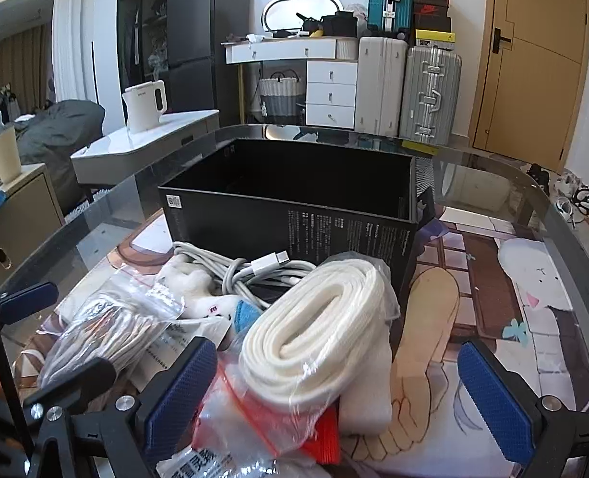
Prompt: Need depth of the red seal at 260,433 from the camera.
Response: ~98 mm.

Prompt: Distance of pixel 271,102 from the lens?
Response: ~2079 mm.

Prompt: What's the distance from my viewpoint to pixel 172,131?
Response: ~1083 mm.

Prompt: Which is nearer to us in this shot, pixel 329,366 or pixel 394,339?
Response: Pixel 329,366.

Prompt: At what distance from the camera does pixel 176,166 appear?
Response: ~479 mm.

